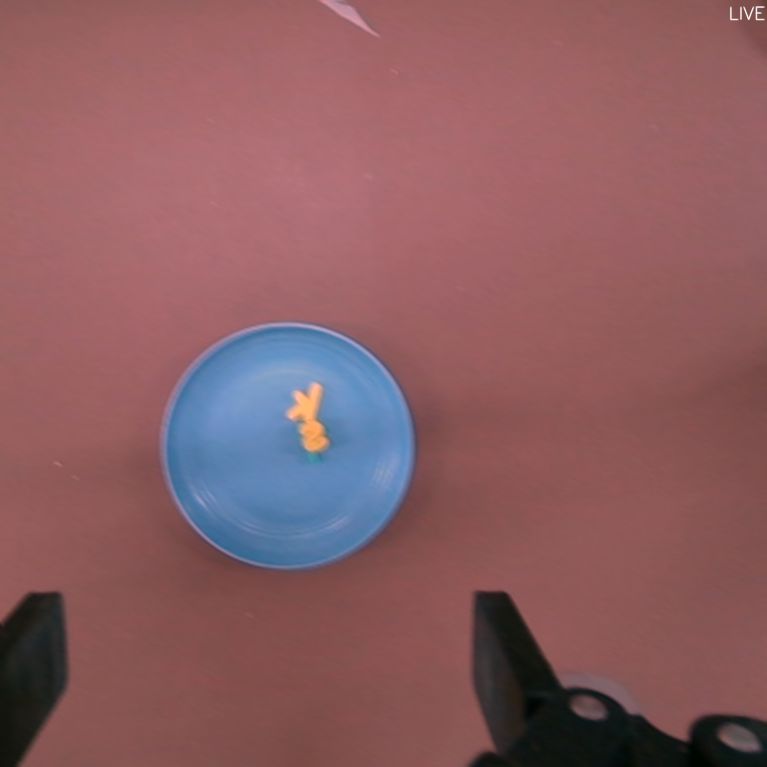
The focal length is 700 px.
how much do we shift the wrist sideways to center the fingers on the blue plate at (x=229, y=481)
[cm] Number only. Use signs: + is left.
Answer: 6.0
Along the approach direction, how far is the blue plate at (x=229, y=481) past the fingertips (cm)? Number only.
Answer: 39.5
